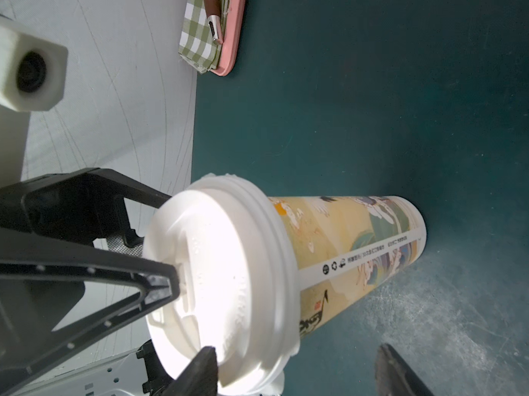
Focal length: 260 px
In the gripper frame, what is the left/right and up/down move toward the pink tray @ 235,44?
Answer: 8.7 cm left, then 13.6 cm up
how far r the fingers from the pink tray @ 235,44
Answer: 44.5 cm
